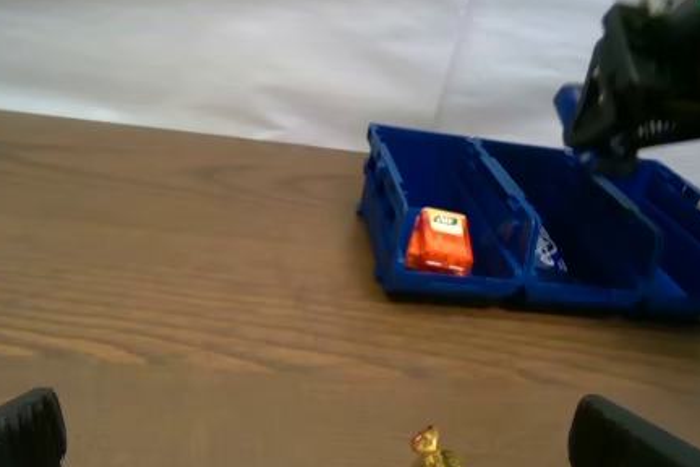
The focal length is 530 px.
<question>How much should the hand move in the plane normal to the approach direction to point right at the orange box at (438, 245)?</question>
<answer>79 millimetres right, then 108 millimetres down</answer>
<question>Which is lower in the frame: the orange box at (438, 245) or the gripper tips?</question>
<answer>The gripper tips</answer>
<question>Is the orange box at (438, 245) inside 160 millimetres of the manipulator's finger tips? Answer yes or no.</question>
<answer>No</answer>
